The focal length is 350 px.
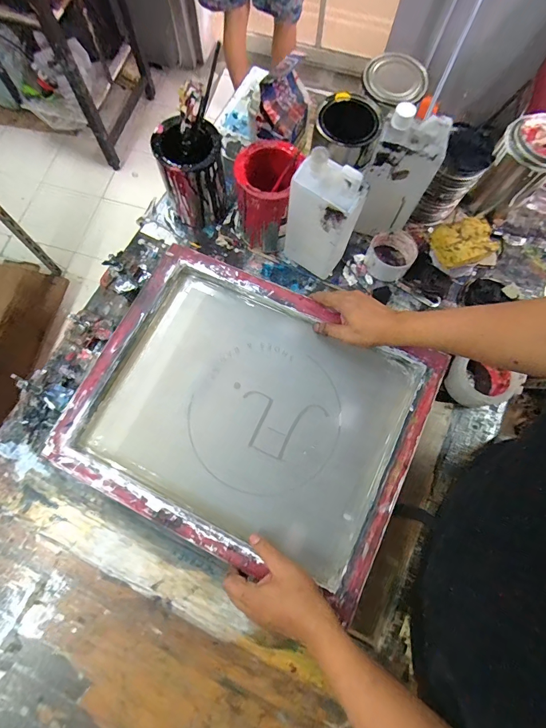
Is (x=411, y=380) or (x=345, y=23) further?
(x=345, y=23)

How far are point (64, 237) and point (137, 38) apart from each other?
106.0 cm

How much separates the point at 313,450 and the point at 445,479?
0.23 metres

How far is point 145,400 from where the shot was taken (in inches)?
22.74

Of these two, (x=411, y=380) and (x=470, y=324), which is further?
(x=411, y=380)

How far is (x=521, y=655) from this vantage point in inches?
18.60

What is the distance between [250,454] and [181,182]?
45.4 centimetres

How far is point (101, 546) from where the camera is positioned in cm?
54.8

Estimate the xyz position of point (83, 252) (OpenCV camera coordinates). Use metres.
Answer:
(-0.879, -0.516, 1.642)

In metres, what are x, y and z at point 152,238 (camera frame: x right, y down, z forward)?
(-0.231, -0.240, 0.680)

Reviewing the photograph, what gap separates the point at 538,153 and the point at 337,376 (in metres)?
0.49

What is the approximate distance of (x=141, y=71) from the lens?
5.861 feet

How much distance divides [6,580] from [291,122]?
0.85 meters

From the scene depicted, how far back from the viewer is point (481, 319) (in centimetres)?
44.2

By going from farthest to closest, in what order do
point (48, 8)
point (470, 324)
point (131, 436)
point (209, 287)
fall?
1. point (48, 8)
2. point (209, 287)
3. point (131, 436)
4. point (470, 324)

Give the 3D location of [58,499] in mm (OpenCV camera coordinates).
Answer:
(-339, 214, 559)

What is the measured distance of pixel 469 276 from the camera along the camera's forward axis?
68.1 centimetres

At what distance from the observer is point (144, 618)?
52.5 cm

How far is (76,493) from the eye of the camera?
1.838ft

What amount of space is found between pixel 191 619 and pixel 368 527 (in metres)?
0.30

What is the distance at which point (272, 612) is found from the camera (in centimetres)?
42.5

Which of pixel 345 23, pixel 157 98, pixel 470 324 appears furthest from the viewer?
pixel 157 98

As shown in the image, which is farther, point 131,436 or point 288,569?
point 131,436
